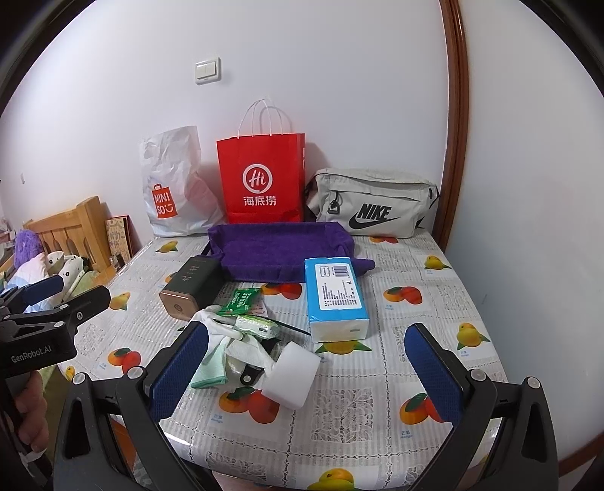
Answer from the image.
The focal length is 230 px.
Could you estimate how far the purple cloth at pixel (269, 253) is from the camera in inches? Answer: 22.5 inches
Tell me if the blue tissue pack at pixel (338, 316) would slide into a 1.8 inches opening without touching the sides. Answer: no
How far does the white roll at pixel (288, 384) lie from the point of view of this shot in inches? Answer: 10.5 inches
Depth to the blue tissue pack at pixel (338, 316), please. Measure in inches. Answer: 13.0 inches
